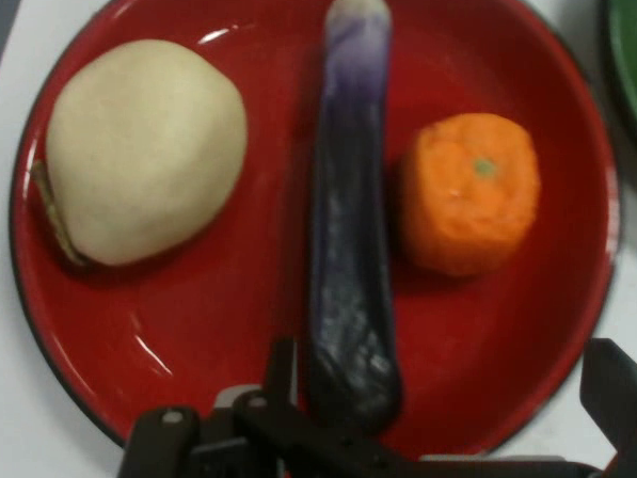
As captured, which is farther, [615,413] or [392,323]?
[392,323]

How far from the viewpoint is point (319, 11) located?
0.31 metres

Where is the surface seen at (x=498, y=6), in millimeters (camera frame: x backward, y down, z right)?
(-279, -100, 77)

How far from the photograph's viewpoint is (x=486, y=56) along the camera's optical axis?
291 mm

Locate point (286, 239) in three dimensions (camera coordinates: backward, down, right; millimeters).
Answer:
(-292, 0, -14)

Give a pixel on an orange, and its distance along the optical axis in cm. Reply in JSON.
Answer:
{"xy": [473, 192], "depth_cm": 24.1}

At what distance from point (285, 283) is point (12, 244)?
4.41 inches

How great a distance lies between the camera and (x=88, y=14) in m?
0.32

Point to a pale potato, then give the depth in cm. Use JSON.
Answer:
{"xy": [145, 149], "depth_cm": 24.4}

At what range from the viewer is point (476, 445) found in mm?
230

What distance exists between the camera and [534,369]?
24.4 cm

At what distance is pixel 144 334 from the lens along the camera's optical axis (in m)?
0.28

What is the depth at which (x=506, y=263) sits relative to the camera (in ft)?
0.92

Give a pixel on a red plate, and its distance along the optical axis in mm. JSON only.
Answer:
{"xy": [198, 347], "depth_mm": 282}

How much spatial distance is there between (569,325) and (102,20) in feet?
0.76

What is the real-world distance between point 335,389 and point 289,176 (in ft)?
0.35

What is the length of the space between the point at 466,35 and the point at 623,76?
0.230 feet

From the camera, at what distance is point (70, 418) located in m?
0.28

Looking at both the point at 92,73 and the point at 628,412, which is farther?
the point at 92,73

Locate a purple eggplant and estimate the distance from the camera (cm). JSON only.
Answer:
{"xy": [351, 240], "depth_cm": 25.0}
